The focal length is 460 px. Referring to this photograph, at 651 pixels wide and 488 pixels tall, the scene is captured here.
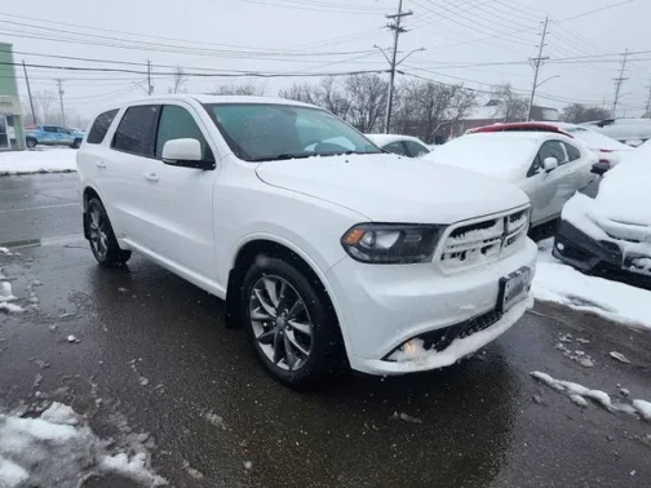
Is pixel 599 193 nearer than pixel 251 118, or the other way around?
pixel 251 118

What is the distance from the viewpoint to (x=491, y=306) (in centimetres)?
268

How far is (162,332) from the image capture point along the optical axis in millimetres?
3589

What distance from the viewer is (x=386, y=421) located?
2.64 m

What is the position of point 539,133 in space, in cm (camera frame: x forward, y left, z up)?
(724, -325, 170)

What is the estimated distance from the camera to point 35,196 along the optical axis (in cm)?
1061

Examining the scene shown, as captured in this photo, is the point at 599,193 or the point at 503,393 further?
the point at 599,193

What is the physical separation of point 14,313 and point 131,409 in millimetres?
2015

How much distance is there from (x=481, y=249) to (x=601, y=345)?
1.66 metres

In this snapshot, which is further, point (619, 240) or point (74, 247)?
point (74, 247)

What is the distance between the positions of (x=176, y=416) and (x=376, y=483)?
1172 millimetres

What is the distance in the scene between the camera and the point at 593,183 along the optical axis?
18.5 feet

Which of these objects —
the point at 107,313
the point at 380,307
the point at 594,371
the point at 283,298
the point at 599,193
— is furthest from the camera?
the point at 599,193

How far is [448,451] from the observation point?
245cm

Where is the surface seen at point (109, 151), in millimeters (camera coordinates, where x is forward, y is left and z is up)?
(4488, 2212, 938)

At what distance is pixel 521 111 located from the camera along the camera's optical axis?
63796 millimetres

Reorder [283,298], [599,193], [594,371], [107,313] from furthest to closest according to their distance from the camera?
[599,193] > [107,313] > [594,371] > [283,298]

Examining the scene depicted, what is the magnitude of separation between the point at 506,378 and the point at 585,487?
908mm

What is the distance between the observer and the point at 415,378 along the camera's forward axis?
10.1 ft

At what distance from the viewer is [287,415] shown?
2.64 metres

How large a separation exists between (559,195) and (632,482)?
560 cm

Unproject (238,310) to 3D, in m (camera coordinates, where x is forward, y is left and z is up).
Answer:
(3.17, 0.62, -0.47)

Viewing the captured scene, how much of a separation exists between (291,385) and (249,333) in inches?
18.5
